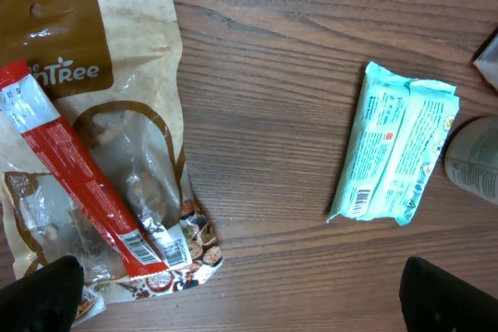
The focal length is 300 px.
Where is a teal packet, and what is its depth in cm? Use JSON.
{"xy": [408, 106], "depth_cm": 21.8}
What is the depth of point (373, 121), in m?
0.22
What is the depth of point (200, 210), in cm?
24.7
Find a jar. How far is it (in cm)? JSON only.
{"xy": [489, 151], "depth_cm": 22.9}
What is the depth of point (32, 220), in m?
0.21
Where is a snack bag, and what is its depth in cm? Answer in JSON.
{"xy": [99, 46], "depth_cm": 17.8}
